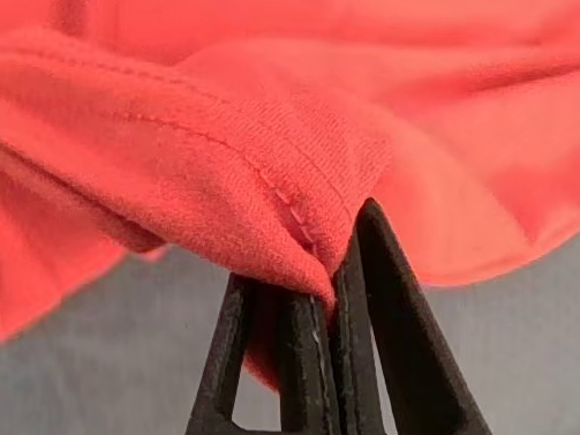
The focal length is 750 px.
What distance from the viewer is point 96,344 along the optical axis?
21.0cm

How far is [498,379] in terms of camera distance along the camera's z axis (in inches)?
11.91

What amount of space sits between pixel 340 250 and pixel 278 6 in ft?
0.489

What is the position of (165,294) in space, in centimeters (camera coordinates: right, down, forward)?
(-3.7, 2.3, 22.1)

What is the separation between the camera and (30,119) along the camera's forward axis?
0.134 meters

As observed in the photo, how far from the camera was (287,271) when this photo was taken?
10.2 cm

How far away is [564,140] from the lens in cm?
26.7

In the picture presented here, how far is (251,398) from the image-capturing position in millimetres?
241

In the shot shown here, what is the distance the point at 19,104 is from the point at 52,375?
94 millimetres

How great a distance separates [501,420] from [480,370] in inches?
1.32

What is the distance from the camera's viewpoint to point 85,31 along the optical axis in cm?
20.2

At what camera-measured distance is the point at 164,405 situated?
224mm

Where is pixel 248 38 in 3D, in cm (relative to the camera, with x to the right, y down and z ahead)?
(-1.3, -5.3, 22.5)

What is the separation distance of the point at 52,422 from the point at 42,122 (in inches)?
4.28

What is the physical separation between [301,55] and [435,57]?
0.052 metres

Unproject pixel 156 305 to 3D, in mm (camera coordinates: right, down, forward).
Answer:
(-40, 26, 220)

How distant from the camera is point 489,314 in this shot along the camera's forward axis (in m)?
0.290
